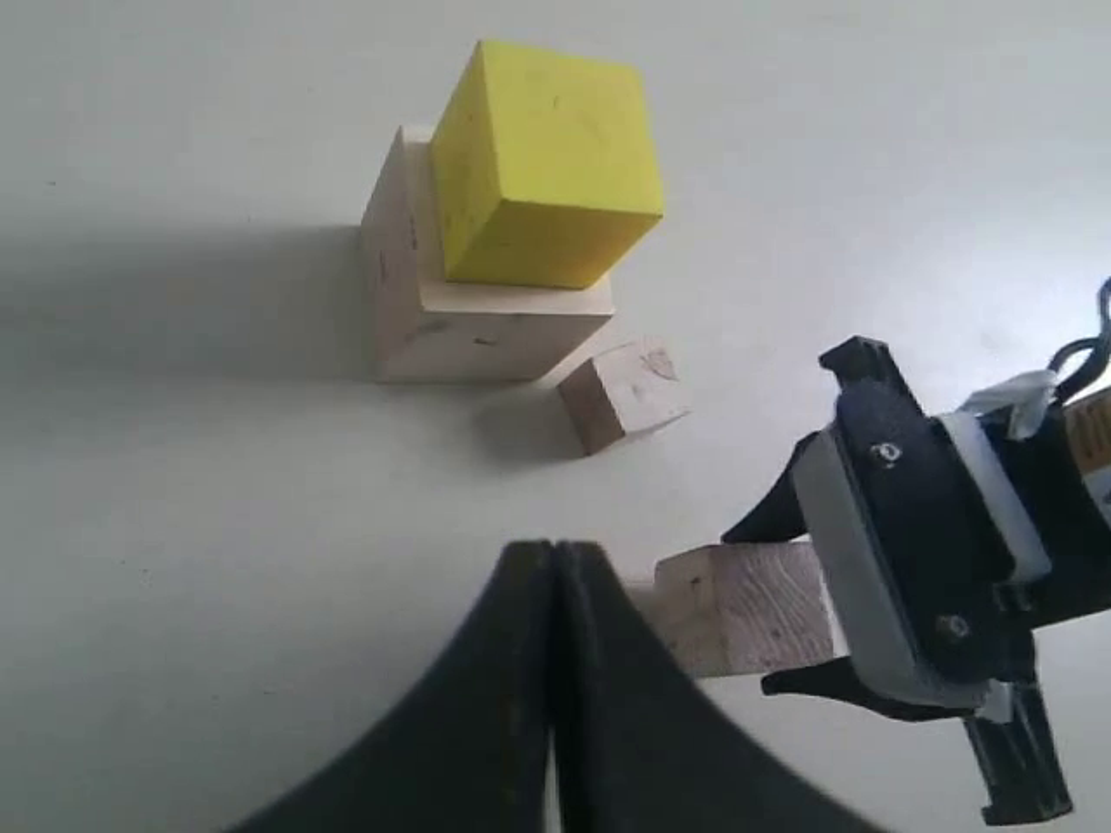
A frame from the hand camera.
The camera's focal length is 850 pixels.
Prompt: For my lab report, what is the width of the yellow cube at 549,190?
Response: 8.5 centimetres

